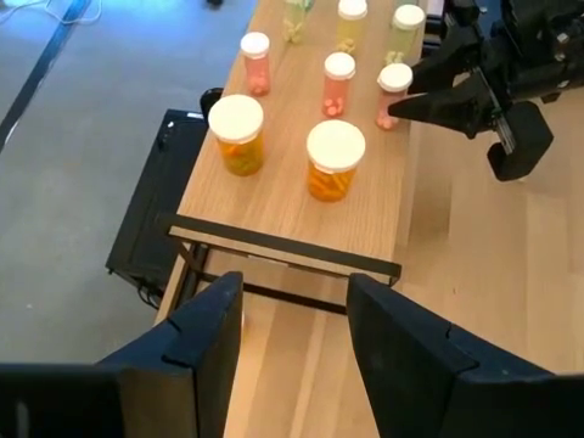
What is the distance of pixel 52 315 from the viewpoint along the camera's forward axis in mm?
1223

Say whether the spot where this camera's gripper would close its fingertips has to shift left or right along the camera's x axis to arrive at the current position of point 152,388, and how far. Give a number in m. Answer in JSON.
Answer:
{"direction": "left", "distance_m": 0.016}

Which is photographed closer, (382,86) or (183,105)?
(382,86)

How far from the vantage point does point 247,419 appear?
41.7cm

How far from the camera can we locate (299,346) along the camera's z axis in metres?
0.45

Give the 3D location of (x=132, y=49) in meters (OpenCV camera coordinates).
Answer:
(-0.745, -0.790, 1.775)

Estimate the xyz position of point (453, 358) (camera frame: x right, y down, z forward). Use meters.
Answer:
(0.025, 0.022, 0.063)

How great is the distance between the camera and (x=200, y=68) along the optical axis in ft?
5.65

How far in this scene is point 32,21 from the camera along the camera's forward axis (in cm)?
185.5

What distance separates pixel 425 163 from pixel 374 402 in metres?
0.51

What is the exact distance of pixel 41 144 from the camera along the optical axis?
60.10 inches

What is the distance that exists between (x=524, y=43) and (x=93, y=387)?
385mm

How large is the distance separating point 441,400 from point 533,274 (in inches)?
20.01

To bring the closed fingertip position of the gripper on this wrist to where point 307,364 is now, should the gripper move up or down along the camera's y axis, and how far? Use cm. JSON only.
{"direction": "down", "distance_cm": 14.3}

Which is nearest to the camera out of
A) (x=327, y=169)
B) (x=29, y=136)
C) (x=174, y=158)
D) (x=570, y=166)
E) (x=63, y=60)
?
(x=327, y=169)

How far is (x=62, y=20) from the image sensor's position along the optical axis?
6.117 ft

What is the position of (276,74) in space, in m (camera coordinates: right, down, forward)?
(-0.018, -0.161, 0.441)

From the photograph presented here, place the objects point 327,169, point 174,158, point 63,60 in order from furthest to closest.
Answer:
point 63,60, point 174,158, point 327,169

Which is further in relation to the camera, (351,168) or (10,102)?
(10,102)

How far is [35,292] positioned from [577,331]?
4.691 feet

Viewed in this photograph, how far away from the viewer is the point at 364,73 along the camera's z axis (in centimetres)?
44.4

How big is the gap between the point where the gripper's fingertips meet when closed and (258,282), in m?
0.38

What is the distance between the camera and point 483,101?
34.4cm

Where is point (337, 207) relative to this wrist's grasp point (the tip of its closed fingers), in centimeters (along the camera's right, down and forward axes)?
(4.0, -3.1, 26.0)

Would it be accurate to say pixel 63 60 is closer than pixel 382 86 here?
No

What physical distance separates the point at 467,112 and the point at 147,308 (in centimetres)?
114.3

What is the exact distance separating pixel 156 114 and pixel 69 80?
0.47m
